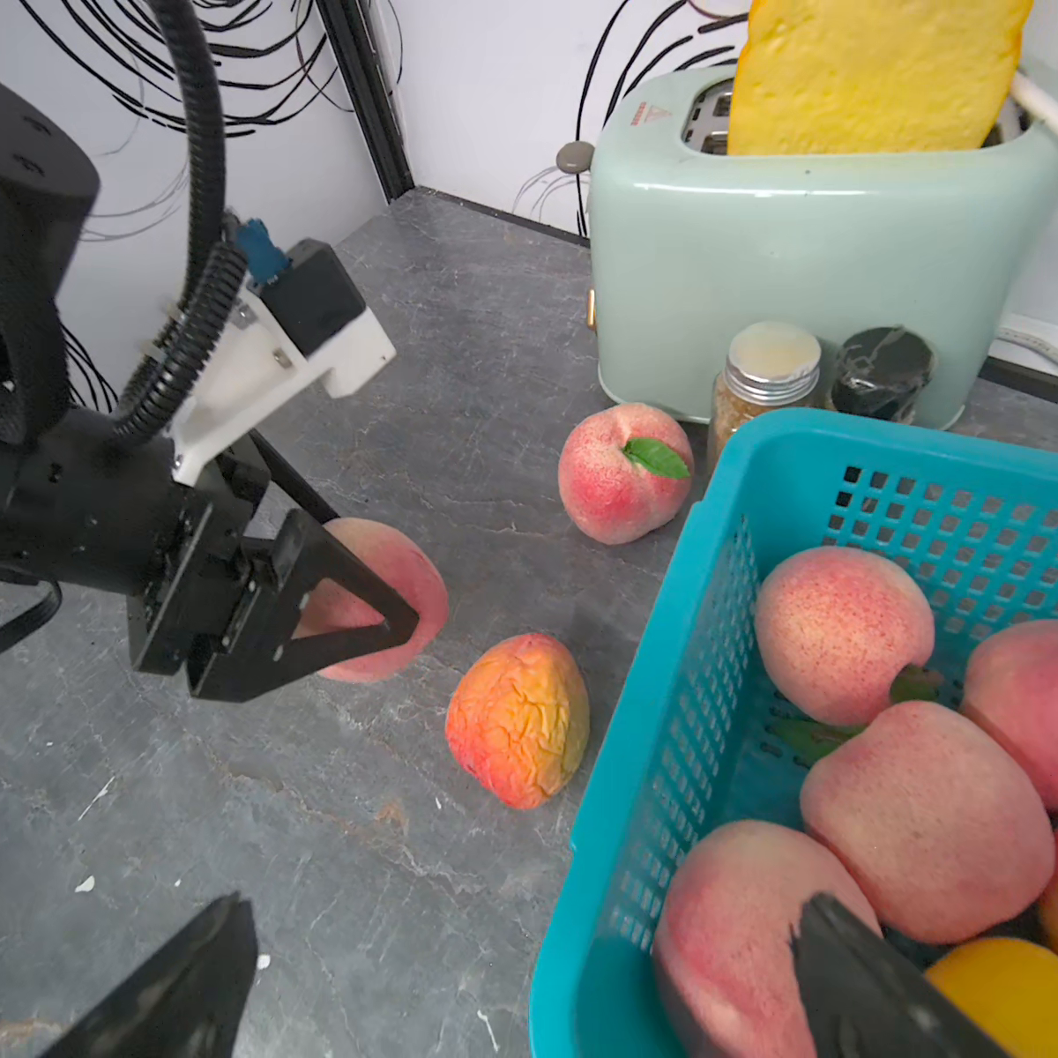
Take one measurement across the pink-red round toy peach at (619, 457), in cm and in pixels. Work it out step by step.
Real size ≈ 6.9 cm
Edge pixels: (603, 412), (647, 531)
Apparent size = √((647 − 603)² + (531 − 412)²) = 127 px
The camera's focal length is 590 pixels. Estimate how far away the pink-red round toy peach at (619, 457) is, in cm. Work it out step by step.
Distance = focal length × real size ÷ apparent size = 590 × 6.9 ÷ 127 = 32.1 cm
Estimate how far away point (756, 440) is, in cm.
26.6
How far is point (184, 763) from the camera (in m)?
0.351
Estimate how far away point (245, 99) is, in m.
0.595
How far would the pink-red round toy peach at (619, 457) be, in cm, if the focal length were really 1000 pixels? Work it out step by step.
Distance = focal length × real size ÷ apparent size = 1000 × 6.9 ÷ 127 = 54.3 cm
